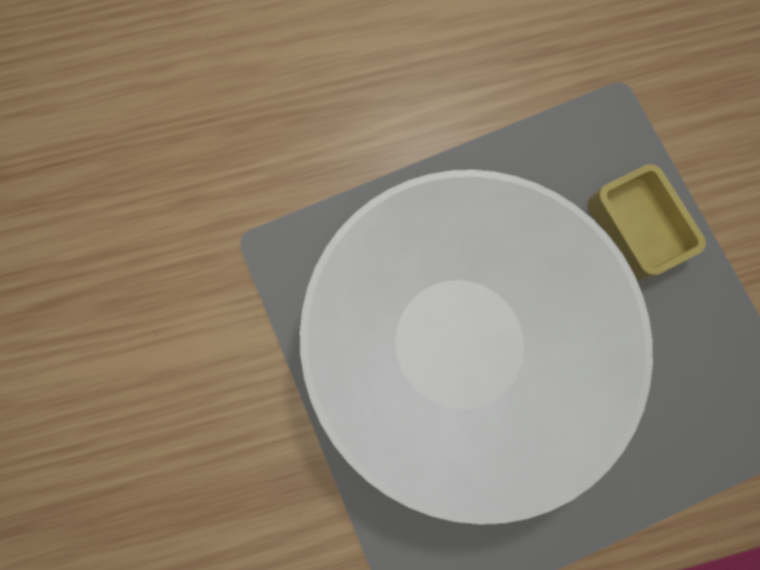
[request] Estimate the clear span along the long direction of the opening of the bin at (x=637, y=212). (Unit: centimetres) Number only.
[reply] 6.6
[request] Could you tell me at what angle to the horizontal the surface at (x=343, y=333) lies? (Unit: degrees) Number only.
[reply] 40
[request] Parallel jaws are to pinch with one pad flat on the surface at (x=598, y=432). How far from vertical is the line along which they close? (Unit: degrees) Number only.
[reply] 40
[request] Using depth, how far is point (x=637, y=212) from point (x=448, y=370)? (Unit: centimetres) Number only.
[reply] 19.4
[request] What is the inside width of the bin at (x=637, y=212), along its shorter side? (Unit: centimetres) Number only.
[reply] 4.3
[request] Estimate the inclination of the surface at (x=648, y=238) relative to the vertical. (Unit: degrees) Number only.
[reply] 90
